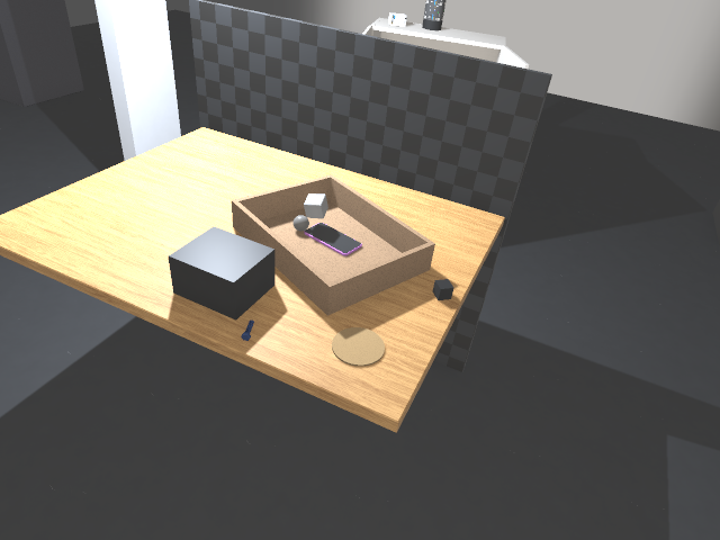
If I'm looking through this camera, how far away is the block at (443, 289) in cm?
~112 centimeters
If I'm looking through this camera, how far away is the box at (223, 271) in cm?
~99 centimeters
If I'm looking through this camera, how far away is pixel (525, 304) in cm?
~220 centimeters
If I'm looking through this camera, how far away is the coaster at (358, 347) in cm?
~99 centimeters
